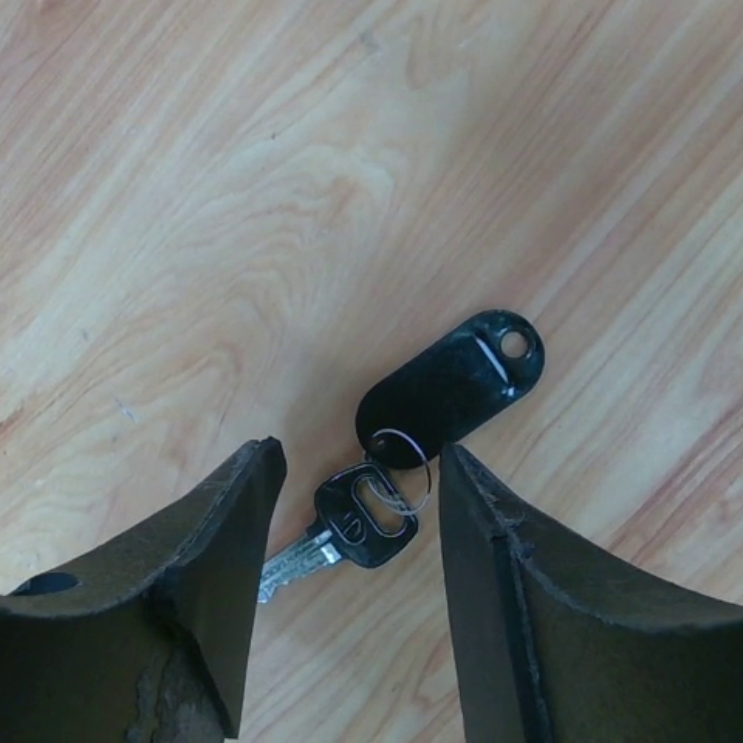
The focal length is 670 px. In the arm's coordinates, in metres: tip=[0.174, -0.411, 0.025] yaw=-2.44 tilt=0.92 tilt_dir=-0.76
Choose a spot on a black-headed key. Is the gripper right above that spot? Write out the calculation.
Black-headed key: pixel (359, 523)
Where the gripper would land: (358, 452)
Error right in the image ≈ -0.001 m
Error up in the image ≈ -0.018 m
Image right, in the arm's axes = (cos(yaw), sin(yaw)) = (cos(-2.44), sin(-2.44)) = (-0.764, -0.645)
Image up, in the arm's axes = (-sin(yaw), cos(yaw)) = (0.645, -0.764)
Move = error right * image right + error up * image up = -0.001 * (-0.764, -0.645) + (-0.018) * (0.645, -0.764) = (-0.011, 0.014) m
Target = tip + move = (0.174, -0.411) + (-0.011, 0.014) = (0.163, -0.397) m
Length of the move = sqrt((-0.011)^2 + 0.014^2) = 0.018 m
Lined up (within 0.02 m)? 0.018 < 0.02, so yes
